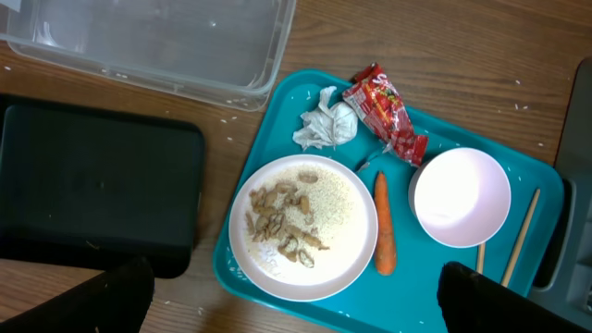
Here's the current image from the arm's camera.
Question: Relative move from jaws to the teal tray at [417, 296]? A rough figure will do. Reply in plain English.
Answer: Roughly 7 inches right, 10 inches down and 9 inches forward.

